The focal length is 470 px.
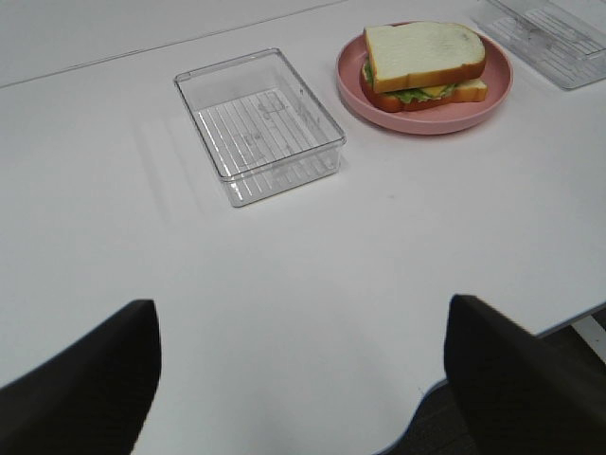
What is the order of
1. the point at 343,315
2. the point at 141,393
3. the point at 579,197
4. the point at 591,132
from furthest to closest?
the point at 591,132 → the point at 579,197 → the point at 343,315 → the point at 141,393

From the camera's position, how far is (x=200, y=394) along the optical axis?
13.87 inches

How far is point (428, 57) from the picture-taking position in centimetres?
53.8

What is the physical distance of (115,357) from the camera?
9.4cm

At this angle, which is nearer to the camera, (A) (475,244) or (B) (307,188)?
(A) (475,244)

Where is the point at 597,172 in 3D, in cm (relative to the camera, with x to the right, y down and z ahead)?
(30.5, -3.6, 48.5)

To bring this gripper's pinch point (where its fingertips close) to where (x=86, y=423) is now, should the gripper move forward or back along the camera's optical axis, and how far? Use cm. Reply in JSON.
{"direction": "back", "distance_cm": 3.8}

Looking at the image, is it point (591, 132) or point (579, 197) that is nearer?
point (579, 197)

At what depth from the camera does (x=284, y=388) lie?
35.3cm

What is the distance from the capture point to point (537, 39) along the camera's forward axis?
0.590m

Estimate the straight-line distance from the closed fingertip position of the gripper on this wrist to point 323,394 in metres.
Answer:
0.252

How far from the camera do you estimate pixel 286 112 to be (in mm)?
570

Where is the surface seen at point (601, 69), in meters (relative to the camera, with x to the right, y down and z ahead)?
(0.371, -0.169, 0.582)

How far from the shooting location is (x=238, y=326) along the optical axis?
0.388m

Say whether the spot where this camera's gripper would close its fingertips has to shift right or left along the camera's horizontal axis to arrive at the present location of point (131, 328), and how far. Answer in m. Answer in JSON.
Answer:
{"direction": "left", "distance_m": 0.036}

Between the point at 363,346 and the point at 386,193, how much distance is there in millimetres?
168

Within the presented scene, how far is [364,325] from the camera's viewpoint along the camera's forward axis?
0.383 meters

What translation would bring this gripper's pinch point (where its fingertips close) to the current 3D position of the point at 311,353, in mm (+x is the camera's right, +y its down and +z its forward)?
(8, 83, 249)

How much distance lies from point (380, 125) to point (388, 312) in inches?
9.52

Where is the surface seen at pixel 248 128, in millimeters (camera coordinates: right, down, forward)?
(-63, -93, 555)

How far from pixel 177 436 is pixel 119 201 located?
0.815 ft

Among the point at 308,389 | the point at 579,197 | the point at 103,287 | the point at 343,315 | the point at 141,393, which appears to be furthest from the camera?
the point at 579,197

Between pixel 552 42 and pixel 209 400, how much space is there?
0.554m

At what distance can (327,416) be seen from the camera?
13.31 inches

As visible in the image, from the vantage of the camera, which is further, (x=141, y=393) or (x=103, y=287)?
(x=103, y=287)

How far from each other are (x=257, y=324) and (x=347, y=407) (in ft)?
0.318

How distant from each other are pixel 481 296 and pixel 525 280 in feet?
0.141
